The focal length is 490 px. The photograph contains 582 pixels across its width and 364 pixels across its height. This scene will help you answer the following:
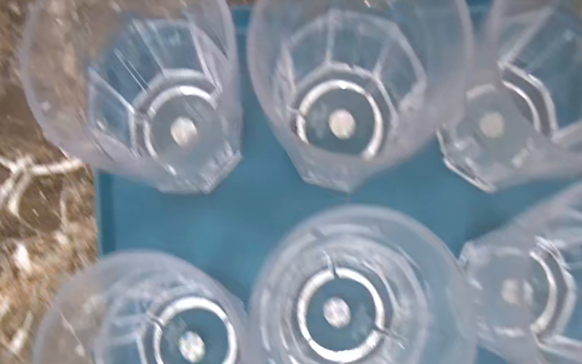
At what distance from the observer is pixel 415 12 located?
222 millimetres

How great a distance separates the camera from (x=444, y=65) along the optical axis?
212 mm

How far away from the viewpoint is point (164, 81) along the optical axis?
28.2 cm

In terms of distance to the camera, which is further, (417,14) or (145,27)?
(145,27)

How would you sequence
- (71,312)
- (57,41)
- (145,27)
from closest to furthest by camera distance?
(71,312), (57,41), (145,27)

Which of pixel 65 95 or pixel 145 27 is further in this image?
pixel 145 27

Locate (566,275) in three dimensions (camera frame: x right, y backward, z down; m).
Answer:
(0.150, -0.267, 0.049)

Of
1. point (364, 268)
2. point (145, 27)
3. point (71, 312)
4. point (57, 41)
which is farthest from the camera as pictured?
point (364, 268)

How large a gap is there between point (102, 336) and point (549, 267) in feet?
0.77

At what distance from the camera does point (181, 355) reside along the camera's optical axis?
0.26 metres

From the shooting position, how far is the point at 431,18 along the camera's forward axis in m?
0.21

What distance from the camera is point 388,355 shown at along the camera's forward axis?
0.26 m

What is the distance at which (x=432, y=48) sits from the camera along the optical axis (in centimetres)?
22.2

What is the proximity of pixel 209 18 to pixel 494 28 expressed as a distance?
11.3cm

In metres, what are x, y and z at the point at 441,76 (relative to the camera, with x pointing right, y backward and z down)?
(0.061, -0.213, -0.038)

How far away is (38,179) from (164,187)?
78 millimetres

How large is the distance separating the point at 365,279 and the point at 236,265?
0.235 feet

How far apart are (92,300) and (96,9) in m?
0.12

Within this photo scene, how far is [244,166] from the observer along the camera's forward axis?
0.28 m

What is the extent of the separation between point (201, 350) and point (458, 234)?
0.15m

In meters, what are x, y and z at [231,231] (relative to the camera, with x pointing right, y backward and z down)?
(-0.033, -0.272, 0.027)

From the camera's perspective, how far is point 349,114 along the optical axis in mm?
280
